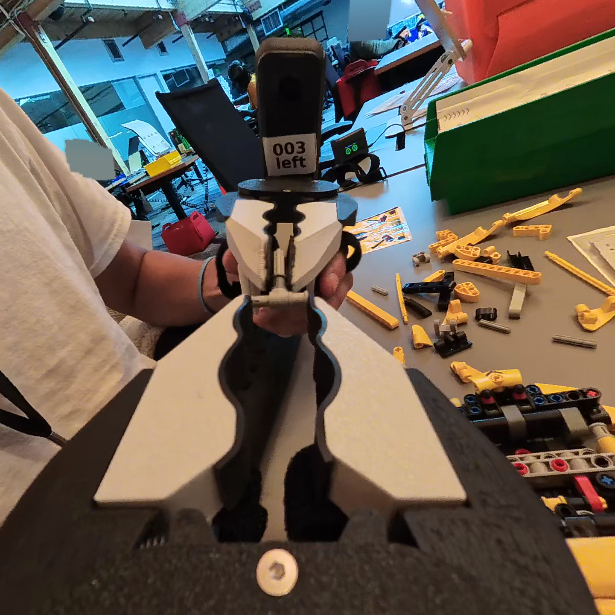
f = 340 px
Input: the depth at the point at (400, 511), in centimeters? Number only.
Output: 6.1
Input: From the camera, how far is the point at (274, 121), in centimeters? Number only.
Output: 25.1
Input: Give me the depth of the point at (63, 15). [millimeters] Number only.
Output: 4917
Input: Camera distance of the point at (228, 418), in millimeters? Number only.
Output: 76
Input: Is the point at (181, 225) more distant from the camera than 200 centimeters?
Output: Yes.
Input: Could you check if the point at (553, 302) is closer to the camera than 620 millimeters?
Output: Yes.
